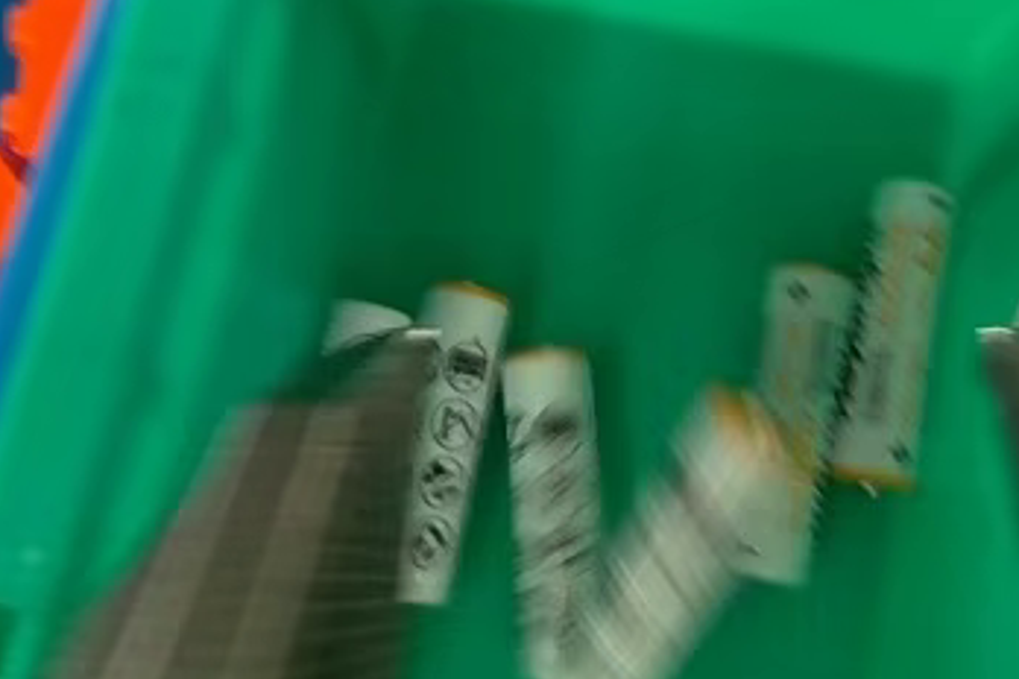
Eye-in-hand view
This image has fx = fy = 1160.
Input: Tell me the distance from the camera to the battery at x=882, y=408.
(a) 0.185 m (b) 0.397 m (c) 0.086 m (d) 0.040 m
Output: (a)
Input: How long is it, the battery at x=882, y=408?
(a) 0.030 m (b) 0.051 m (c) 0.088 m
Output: (b)
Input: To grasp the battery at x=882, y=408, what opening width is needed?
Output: 0.013 m
